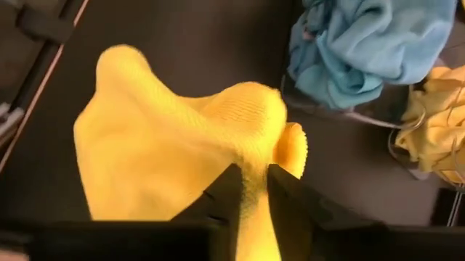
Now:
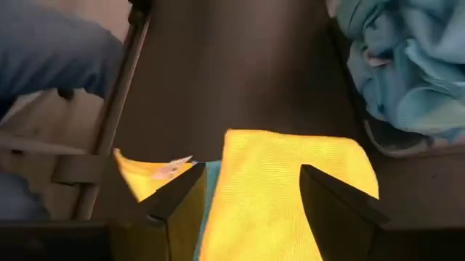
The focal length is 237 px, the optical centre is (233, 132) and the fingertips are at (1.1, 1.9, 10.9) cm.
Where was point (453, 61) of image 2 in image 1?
[338, 56]
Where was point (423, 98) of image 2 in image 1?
[318, 73]
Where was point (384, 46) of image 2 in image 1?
[315, 27]
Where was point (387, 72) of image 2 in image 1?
[309, 46]
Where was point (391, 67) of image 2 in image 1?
[313, 44]
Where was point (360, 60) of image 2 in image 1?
[300, 29]
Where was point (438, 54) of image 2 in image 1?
[332, 48]
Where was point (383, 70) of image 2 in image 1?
[308, 44]
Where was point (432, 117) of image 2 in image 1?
[316, 87]
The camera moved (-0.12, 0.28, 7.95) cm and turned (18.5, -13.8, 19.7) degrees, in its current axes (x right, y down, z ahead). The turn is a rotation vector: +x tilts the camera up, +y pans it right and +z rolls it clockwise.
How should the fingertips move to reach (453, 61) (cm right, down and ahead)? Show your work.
Same point in image 1: (338, 56)
Lens distortion: small
With the camera's turn undone = (338, 56) rotated by (-18.5, 13.8, -19.7) degrees = (381, 87)
Parallax in x = 381 - 453 = -72 px
Pixels from centre = 381 - 233 = 148 px
Depth = (focal length * move right - pixels from centre * move ahead) / parallax = (237 * (-0.12) - 148 * 7.95) / (-72) = (-28.44 - 1176.6) / (-72) = -1205.04 / (-72) = 16.7 cm
Right of the camera: about 15.7 cm
Down from the camera: about -5.1 cm
Offset = (right, down, depth) - fingertips = (15.7, -5.1, 16.7) - (1.1, 1.9, 10.9) = (14.6, -7.0, 5.8) cm
Is that point where the fingertips would close? no
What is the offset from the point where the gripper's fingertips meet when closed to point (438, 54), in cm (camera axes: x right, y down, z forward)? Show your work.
Same point in image 1: (332, 48)
Lens distortion: small
With the camera's turn undone = (332, 48) rotated by (-18.5, 13.8, -19.7) degrees = (370, 83)
Parallax in x = 370 - 438 = -68 px
Pixels from centre = 370 - 233 = 137 px
Depth = (focal length * move right - pixels from centre * move ahead) / parallax = (237 * (-0.12) - 137 * 7.95) / (-68) = (-28.44 - 1089.15) / (-68) = -1117.59 / (-68) = 16.4 cm
Right of the camera: about 14.4 cm
Down from the camera: about -5.5 cm
Offset = (right, down, depth) - fingertips = (14.4, -5.5, 16.4) - (1.1, 1.9, 10.9) = (13.3, -7.4, 5.5) cm
Is that point where the fingertips would close? no
